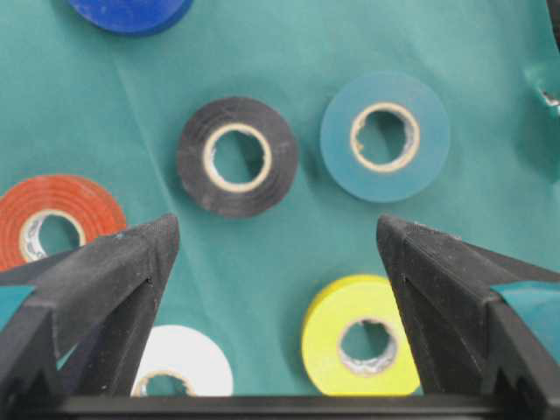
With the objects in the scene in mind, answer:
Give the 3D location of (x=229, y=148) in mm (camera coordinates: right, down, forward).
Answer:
(-25, -33, 321)

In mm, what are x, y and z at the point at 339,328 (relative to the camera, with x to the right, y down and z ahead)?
(38, 69, 315)

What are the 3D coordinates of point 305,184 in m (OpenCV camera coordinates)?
(0.019, -0.013, 0.324)

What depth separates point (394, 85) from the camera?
0.30m

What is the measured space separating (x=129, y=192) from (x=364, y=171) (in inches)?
5.34

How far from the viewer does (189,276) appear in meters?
0.33

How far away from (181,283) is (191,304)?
0.01m

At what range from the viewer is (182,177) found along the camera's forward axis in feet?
1.00

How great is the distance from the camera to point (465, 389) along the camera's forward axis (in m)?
0.12

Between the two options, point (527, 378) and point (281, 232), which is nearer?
point (527, 378)

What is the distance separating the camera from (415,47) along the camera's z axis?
12.35 inches

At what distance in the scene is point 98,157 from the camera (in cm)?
32.3

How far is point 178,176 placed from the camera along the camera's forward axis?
12.75 inches

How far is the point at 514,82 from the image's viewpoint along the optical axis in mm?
315

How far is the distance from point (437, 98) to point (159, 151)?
6.22 inches

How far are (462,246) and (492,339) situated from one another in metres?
0.04

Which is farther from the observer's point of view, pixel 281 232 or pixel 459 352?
pixel 281 232

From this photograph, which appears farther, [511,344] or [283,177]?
[283,177]

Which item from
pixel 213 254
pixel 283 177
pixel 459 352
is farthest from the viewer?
pixel 213 254

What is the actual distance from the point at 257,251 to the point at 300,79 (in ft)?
0.34

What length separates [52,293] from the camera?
0.10 meters

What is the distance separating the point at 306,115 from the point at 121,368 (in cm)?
21.8

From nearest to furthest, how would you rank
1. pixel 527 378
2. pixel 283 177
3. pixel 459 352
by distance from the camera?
pixel 527 378 < pixel 459 352 < pixel 283 177
